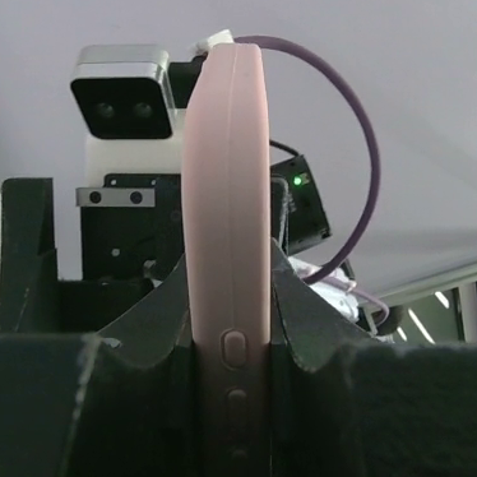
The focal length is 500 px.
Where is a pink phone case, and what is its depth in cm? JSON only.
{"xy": [226, 151], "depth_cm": 7.6}
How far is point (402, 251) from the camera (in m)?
0.924
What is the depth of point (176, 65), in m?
0.231
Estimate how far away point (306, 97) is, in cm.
78.4
